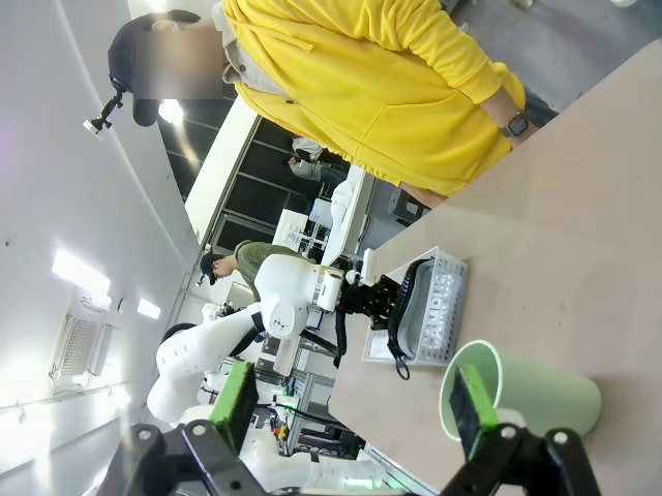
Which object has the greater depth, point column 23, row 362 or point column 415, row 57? point column 23, row 362
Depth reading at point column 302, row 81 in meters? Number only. 0.65
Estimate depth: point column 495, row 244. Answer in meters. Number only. 0.63
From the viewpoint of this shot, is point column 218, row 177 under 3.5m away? No.
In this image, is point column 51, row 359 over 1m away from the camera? Yes.
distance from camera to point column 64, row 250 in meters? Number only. 2.95
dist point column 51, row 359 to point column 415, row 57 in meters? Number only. 3.96
